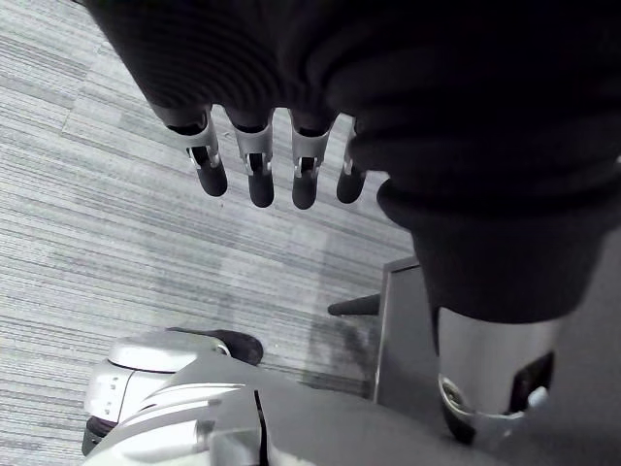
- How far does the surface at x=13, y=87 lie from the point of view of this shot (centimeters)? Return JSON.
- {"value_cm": 50.2}
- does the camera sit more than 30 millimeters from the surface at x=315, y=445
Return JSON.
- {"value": true}
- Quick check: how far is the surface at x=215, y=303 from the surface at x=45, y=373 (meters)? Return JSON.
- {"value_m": 0.268}
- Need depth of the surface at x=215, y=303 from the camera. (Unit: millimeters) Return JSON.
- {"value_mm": 559}
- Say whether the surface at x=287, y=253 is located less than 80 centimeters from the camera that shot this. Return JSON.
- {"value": true}
